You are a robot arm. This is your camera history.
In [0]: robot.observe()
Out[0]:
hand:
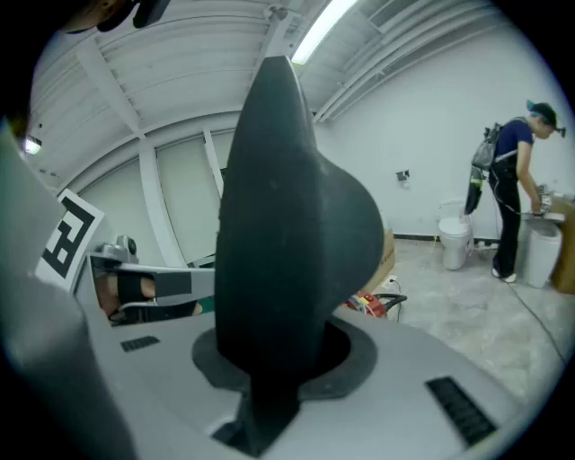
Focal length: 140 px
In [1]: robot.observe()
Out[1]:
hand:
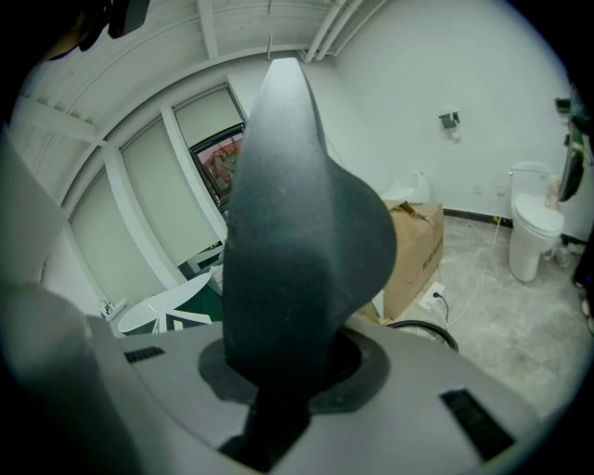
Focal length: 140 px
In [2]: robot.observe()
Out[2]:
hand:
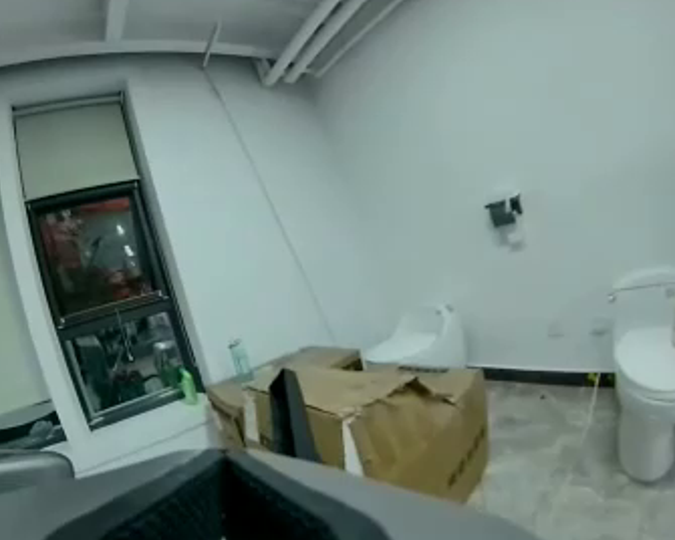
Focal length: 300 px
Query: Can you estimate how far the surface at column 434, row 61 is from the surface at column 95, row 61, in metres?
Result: 2.07
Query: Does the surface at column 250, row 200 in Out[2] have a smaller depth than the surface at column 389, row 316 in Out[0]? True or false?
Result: false
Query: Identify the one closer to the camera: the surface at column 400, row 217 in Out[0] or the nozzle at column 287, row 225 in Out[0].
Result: nozzle at column 287, row 225 in Out[0]
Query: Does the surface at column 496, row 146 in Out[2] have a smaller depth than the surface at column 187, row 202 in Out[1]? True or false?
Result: false
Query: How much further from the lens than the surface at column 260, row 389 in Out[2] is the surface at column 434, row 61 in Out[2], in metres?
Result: 0.77
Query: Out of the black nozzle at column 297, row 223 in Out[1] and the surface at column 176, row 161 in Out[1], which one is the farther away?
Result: surface at column 176, row 161 in Out[1]
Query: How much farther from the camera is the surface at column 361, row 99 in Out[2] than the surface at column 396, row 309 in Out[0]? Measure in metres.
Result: 1.31
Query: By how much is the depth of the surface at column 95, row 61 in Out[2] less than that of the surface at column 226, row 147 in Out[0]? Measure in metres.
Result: 0.46
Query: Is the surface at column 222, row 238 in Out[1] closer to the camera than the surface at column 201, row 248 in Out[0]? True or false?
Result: true
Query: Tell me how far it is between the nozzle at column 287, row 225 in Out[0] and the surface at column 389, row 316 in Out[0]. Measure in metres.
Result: 1.27
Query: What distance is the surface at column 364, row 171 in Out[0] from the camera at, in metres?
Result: 2.07
